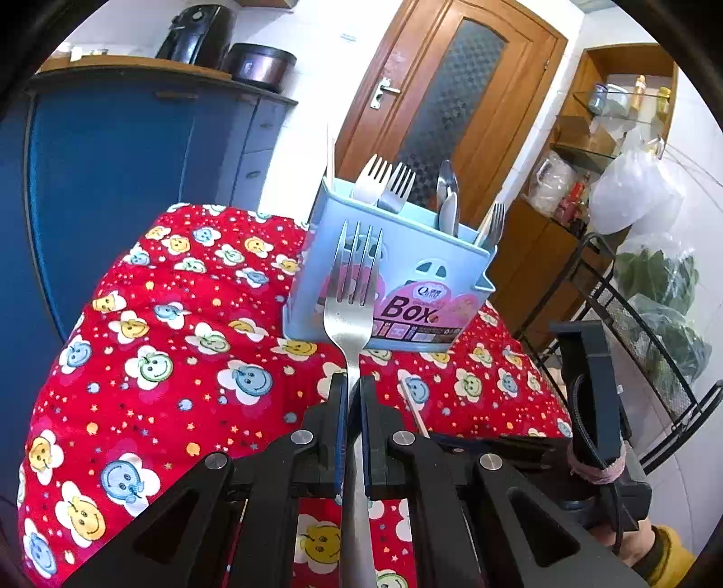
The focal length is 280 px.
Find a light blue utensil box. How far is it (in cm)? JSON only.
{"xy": [433, 286], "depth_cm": 22.8}
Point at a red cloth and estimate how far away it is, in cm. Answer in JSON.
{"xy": [176, 366], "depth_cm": 16.8}
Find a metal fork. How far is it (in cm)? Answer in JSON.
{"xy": [347, 311], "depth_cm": 13.7}
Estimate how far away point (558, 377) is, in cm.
44.0
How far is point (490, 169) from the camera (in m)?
1.200
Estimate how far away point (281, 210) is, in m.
1.423
